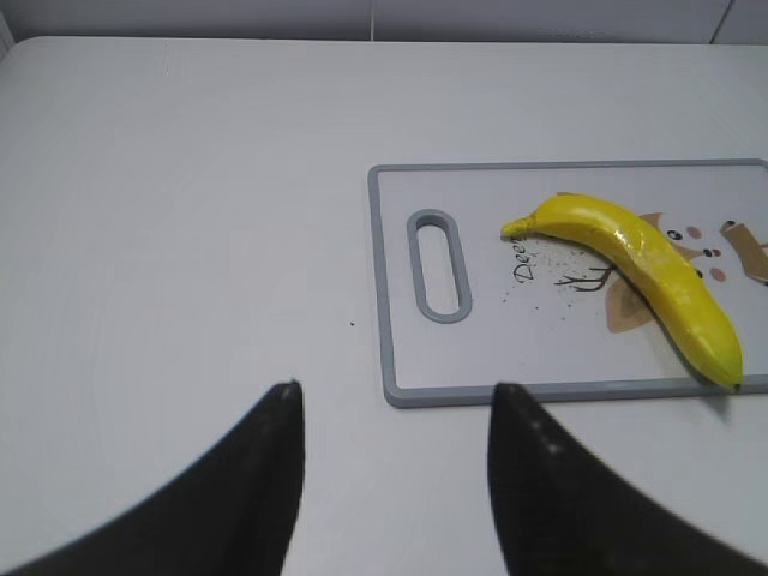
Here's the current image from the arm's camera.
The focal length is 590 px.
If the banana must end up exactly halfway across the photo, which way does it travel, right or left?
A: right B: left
B
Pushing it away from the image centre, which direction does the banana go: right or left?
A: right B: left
A
